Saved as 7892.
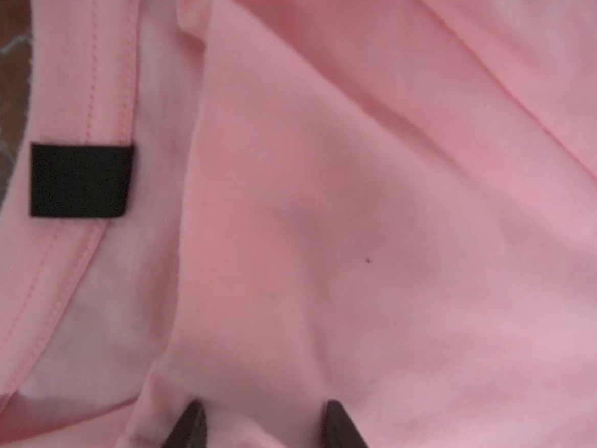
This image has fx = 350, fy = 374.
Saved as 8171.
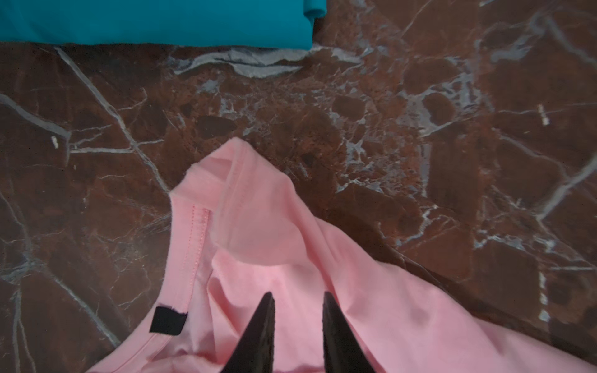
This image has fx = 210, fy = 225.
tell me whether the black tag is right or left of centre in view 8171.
left

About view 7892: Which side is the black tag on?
left

